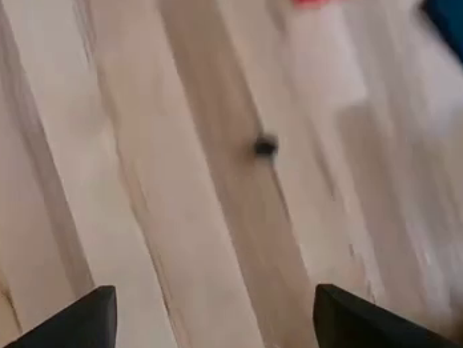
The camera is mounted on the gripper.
My fingers need to get to the small dark ball. Left or right, up or down, forward or back, by how much each?
(A) 44 mm to the right; 10 mm up; 186 mm forward
(B) 44 mm to the left; 10 mm up; 186 mm forward
-> (A)
